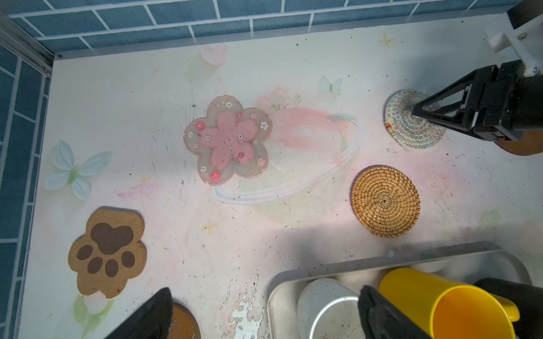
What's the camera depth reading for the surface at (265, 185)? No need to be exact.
31 centimeters

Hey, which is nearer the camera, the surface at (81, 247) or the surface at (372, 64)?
The surface at (81, 247)

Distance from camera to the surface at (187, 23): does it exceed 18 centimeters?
Yes

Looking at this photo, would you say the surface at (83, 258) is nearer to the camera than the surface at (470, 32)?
Yes

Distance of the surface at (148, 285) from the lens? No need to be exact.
29 centimeters

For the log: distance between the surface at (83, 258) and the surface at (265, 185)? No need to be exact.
30 centimeters

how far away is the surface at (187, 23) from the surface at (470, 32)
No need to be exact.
55 centimeters

